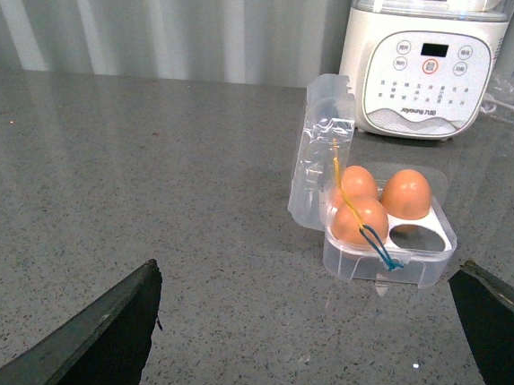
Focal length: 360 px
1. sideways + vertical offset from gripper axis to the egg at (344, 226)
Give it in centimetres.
Right 5 centimetres / down 9 centimetres.
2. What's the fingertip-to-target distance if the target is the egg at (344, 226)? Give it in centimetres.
Approximately 18 centimetres.
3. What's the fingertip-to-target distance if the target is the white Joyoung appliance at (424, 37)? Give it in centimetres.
Approximately 45 centimetres.
